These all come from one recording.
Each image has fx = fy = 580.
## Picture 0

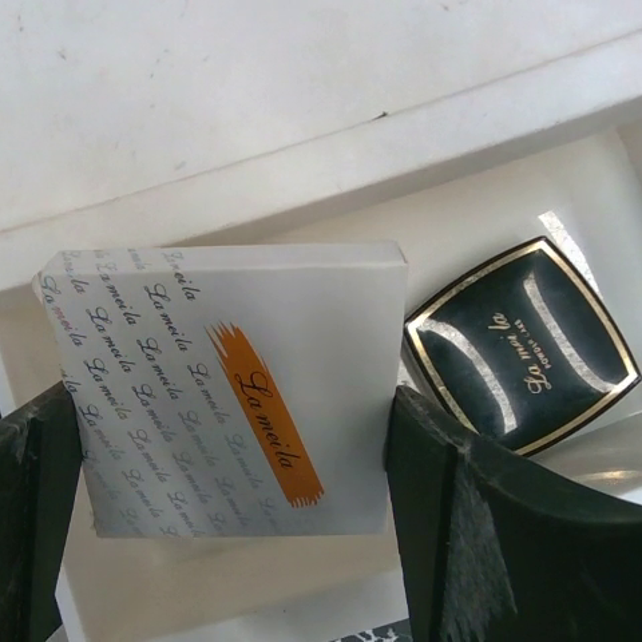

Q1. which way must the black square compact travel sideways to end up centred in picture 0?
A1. left

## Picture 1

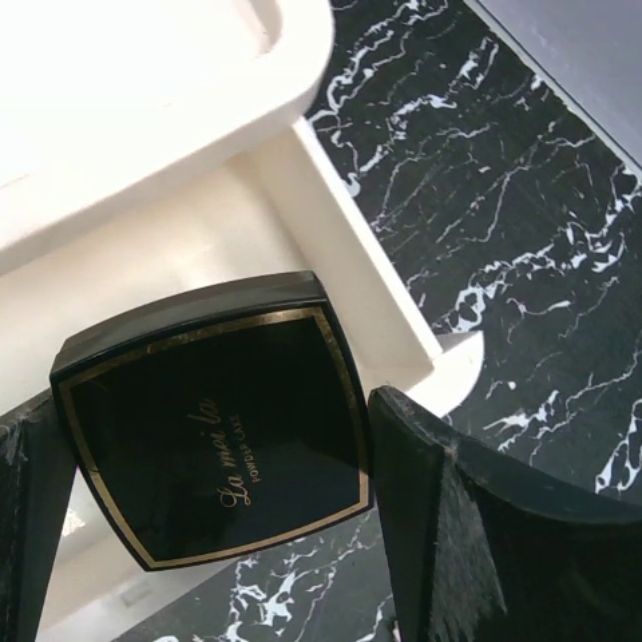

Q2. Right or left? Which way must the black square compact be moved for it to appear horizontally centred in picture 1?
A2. right

